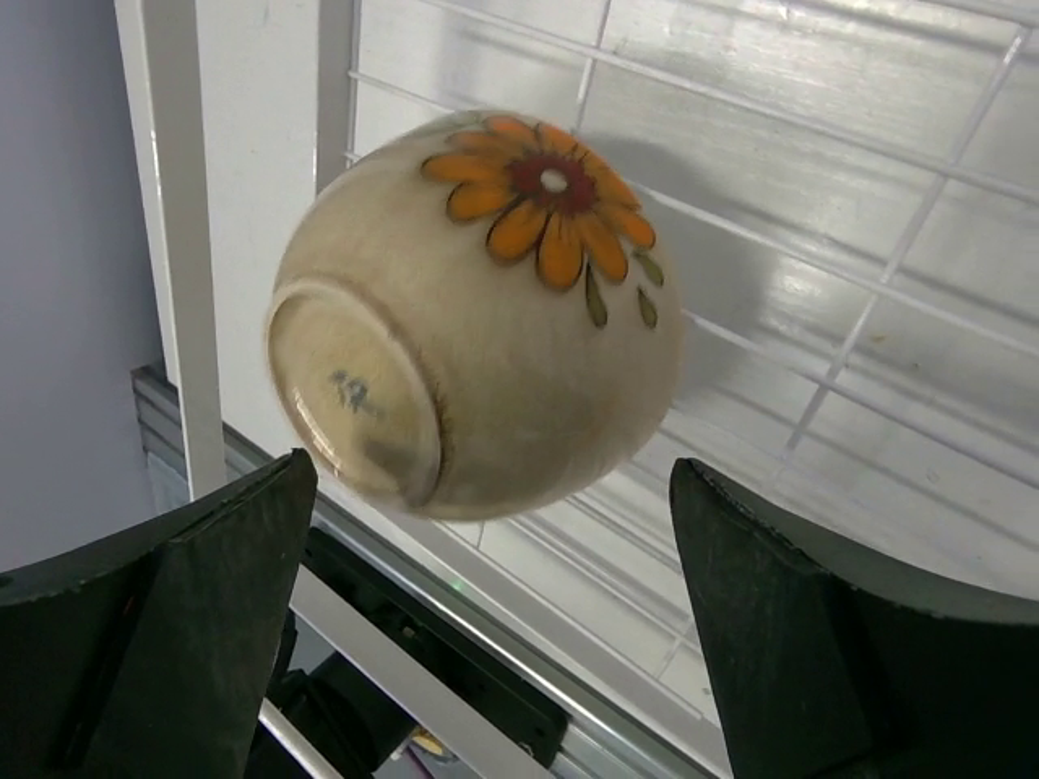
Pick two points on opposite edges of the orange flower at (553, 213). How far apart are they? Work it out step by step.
Actual span ≈ 4.9 cm
Edge pixels: (464, 131), (624, 279)
Apparent span = √((624 − 464)² + (279 − 131)²) = 218 px
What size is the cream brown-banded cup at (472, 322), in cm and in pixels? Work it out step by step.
Actual span ≈ 9.7 cm
Edge pixels: (291, 418), (651, 229)
Apparent span = √((651 − 291)² + (418 − 229)²) = 407 px
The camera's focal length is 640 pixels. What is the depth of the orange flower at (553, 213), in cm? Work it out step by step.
Distance = focal length × actual span / apparent span = 640 × 4.9 / 218 = 14.4 cm
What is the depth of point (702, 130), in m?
0.191
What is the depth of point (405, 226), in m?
0.128
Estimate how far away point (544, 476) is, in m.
0.141
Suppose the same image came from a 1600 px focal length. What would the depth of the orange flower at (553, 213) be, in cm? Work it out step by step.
Distance = focal length × actual span / apparent span = 1600 × 4.9 / 218 = 36.0 cm
